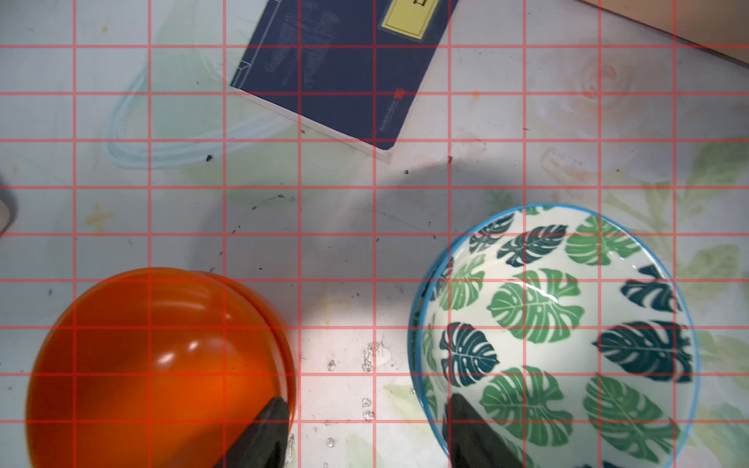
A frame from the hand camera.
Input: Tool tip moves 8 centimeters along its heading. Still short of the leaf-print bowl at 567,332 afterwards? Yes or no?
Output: no
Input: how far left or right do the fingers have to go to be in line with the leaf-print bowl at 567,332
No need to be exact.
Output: 12 centimeters to the right.
